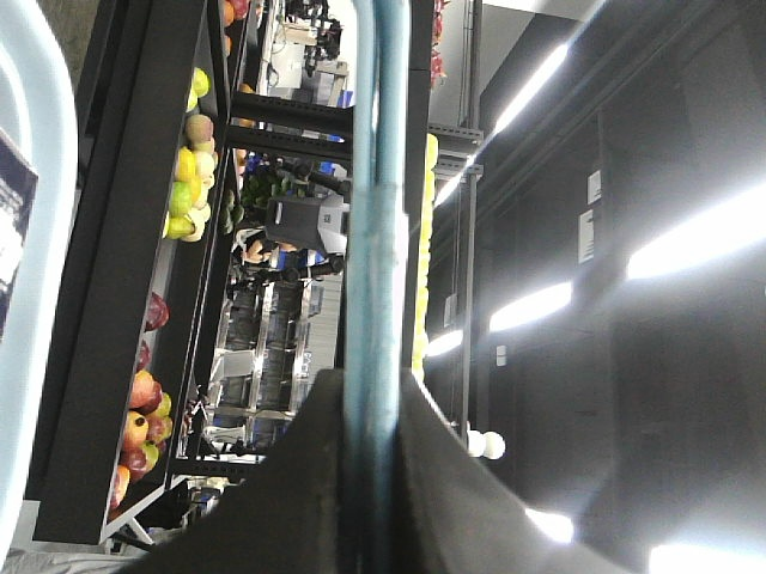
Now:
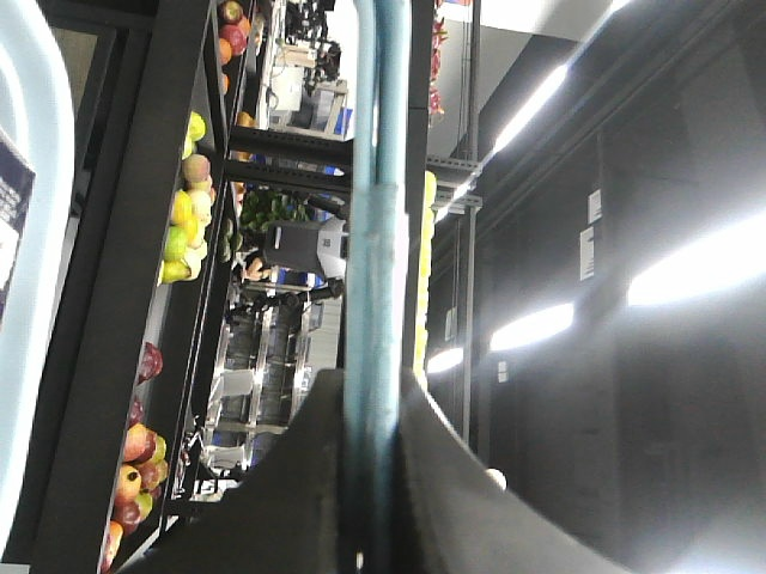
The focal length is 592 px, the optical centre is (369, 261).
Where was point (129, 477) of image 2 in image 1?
[137, 422]
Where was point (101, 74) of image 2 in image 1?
[105, 26]
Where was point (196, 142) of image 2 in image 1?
[200, 100]
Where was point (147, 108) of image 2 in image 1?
[152, 58]
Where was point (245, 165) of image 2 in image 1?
[248, 131]
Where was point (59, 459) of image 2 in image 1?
[68, 397]
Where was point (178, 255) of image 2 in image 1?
[183, 210]
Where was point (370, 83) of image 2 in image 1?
moved
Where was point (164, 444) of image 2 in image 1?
[169, 401]
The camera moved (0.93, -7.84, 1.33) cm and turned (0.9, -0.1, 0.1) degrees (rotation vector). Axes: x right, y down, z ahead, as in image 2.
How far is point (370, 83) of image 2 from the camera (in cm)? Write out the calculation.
Same point in image 1: it moved, so can't triangulate
Estimated depth ≈ 9.9 cm
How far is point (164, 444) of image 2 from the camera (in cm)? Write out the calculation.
Same point in image 1: (169, 401)
Lens distortion: small
With the camera's turn undone = (169, 401) rotated by (-0.9, 0.1, -0.1) degrees = (170, 411)
Disparity in y = 411 - 444 = -33 px
Pixels from centre = 411 - 261 = 150 px
Depth = (focal length × move down - pixels from centre × move ahead) / disparity = (592 × (-7.84) - 150 × 1.33) / (-33) = (-4641.28 - 199.5) / (-33) = -4840.78 / (-33) = 146.7 cm
